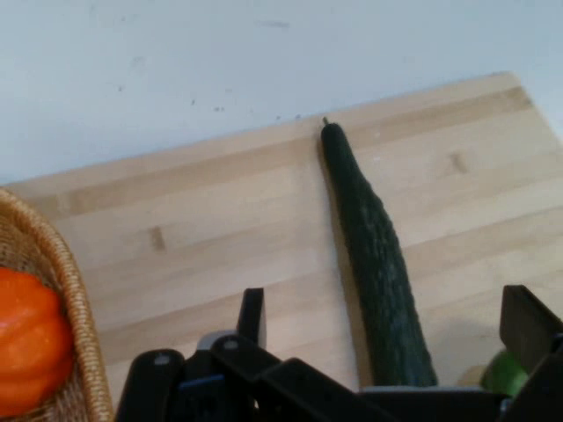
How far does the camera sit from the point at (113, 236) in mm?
400
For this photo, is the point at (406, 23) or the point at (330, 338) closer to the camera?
point at (330, 338)
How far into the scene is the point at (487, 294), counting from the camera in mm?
380
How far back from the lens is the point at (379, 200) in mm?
396
